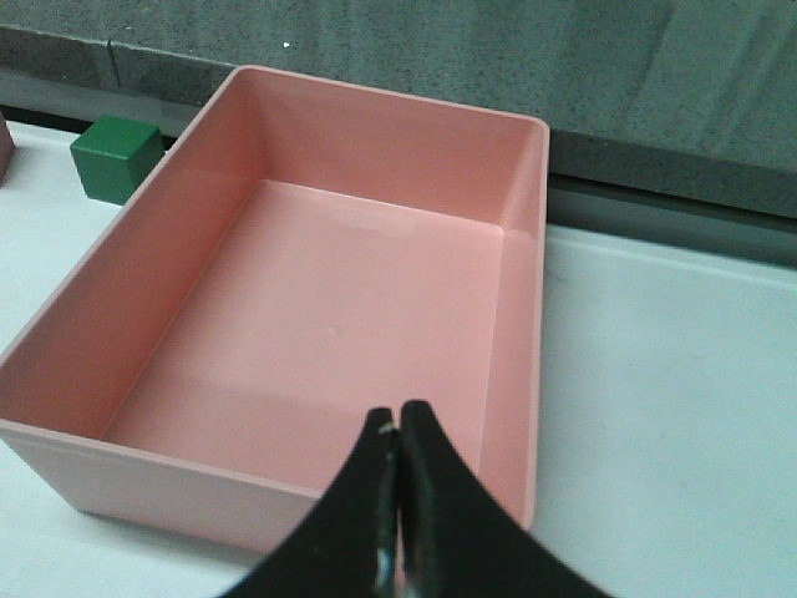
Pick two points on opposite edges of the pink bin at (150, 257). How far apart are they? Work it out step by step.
Real size ≈ 24.8 cm
Edge pixels: (46, 302), (541, 321)
Size in the image = sqrt((541 - 46)^2 + (321 - 302)^2) = 495 px
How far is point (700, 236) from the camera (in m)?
0.524
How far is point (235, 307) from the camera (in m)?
0.433
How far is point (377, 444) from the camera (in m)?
0.096
